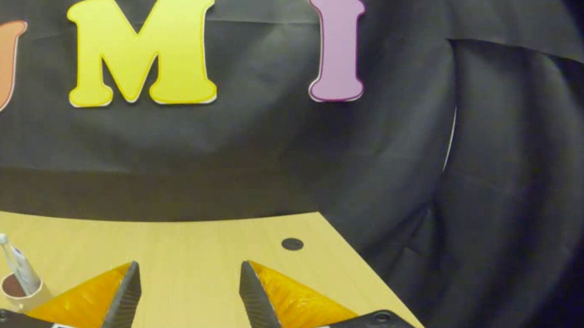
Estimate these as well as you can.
The photo places pixel (419, 183) at a depth of 84 cm.
The vector from pixel (96, 265) to pixel (419, 183) has a length of 92 cm.
Pixel (96, 265) is at a depth of 43 cm.
Pixel (63, 236) has a depth from the camera of 48 cm.
